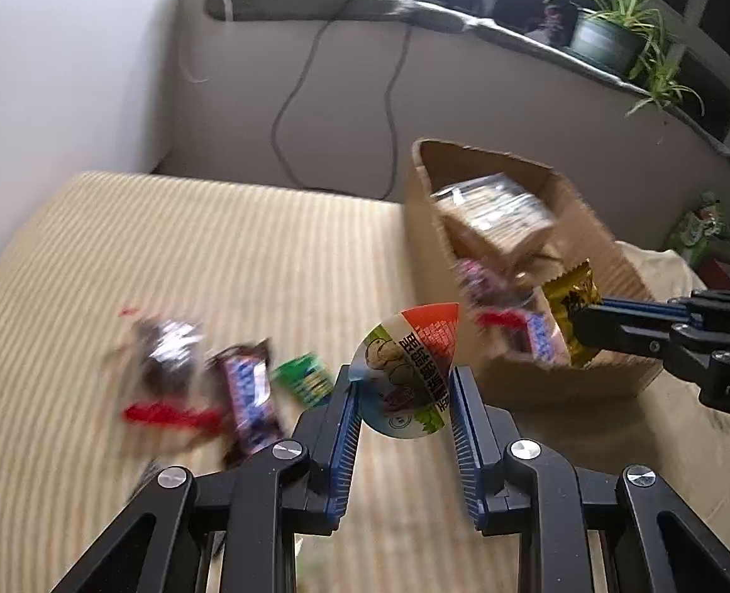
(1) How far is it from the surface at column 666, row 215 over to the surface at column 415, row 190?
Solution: 0.821 m
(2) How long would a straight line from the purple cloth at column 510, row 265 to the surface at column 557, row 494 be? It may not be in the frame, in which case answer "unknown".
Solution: unknown
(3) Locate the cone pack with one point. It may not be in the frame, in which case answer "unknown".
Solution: column 407, row 369
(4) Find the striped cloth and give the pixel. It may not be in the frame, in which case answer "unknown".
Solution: column 99, row 250
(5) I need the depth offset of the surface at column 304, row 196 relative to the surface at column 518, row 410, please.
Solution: 0.124 m
